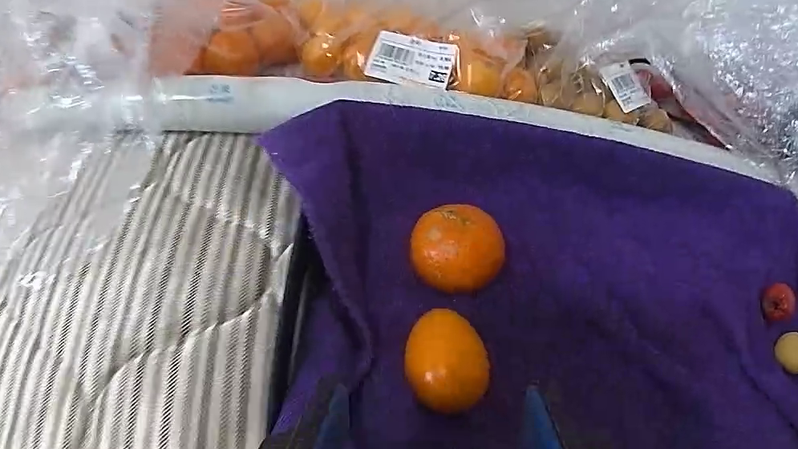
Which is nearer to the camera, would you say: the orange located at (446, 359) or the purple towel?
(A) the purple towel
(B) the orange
(B)
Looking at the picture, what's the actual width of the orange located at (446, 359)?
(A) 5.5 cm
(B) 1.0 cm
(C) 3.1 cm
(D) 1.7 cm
(C)
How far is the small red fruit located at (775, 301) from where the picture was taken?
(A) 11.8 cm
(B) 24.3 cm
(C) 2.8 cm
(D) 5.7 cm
(B)
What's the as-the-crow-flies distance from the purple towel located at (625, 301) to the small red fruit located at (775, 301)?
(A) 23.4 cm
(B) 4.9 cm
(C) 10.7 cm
(C)
